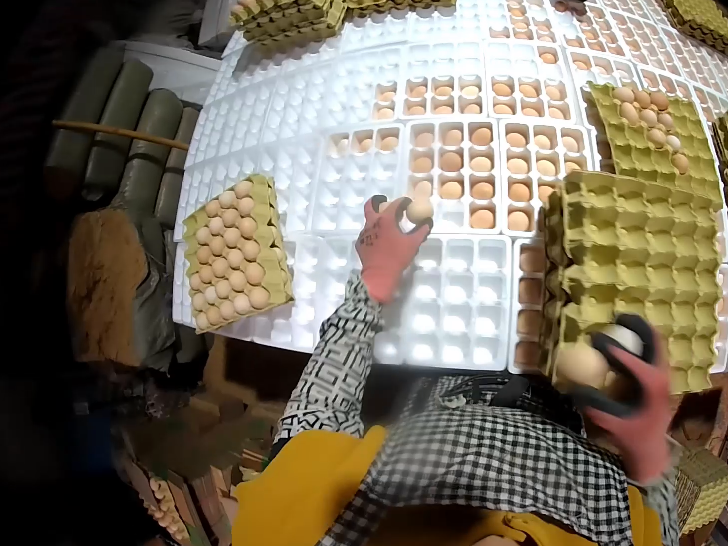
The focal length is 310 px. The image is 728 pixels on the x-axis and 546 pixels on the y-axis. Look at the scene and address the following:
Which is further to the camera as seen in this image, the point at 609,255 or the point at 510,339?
the point at 510,339

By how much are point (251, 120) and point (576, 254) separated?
819 mm

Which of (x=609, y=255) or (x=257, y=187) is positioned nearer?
(x=609, y=255)

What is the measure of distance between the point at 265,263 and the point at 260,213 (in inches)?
4.28

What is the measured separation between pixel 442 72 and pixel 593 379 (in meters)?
0.651

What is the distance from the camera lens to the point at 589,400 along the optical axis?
0.182m

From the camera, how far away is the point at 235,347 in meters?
1.771

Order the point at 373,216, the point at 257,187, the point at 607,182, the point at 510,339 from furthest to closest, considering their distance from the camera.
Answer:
the point at 257,187 > the point at 510,339 > the point at 373,216 > the point at 607,182

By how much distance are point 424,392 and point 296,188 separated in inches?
19.74

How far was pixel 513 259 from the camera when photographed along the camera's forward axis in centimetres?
48.5

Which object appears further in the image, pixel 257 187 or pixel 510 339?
pixel 257 187

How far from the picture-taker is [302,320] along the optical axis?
633mm

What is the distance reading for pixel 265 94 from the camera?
73.1cm

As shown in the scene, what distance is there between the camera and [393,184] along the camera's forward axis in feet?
1.902

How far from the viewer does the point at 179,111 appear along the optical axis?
3.923 ft

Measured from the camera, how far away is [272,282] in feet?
1.893

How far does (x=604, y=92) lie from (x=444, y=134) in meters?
0.367

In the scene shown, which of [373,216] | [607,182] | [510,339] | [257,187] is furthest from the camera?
[257,187]

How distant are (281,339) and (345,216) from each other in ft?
0.965

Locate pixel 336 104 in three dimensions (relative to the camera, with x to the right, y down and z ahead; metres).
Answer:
(-0.078, -0.404, 0.656)

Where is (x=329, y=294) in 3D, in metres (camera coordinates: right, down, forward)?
(-0.070, 0.042, 0.615)

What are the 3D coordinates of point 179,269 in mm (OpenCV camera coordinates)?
(-557, -19, 796)

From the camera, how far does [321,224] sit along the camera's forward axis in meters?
0.624
